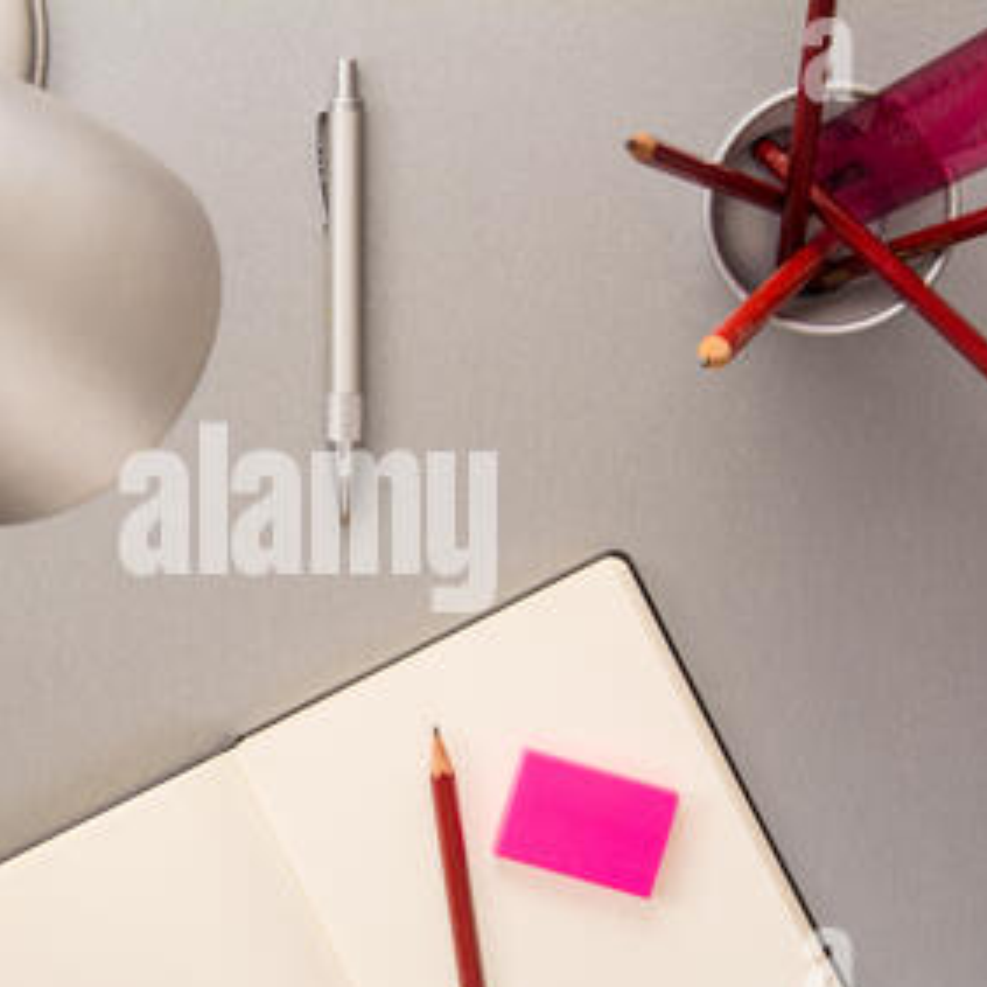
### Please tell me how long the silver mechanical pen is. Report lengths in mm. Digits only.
140

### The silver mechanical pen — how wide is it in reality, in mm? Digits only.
10

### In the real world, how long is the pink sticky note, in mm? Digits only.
49

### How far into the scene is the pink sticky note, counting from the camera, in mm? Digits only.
503

